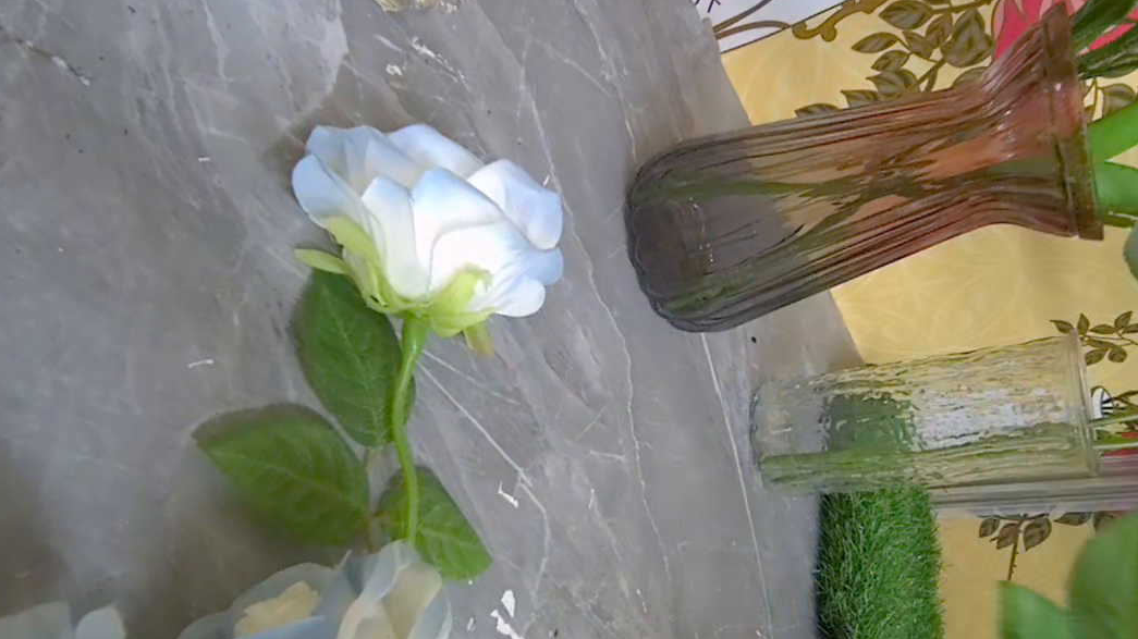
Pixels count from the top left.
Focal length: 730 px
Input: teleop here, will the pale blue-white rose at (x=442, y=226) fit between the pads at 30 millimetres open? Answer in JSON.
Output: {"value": false}
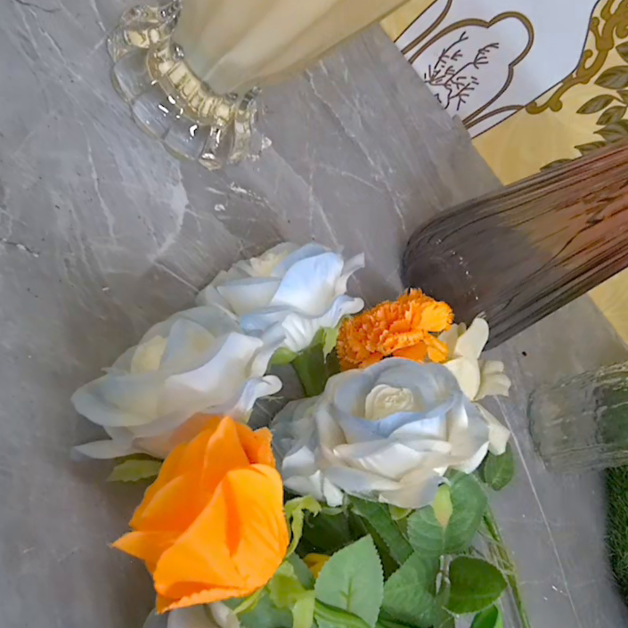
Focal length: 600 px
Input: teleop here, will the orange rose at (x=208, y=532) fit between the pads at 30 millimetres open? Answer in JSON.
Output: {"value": false}
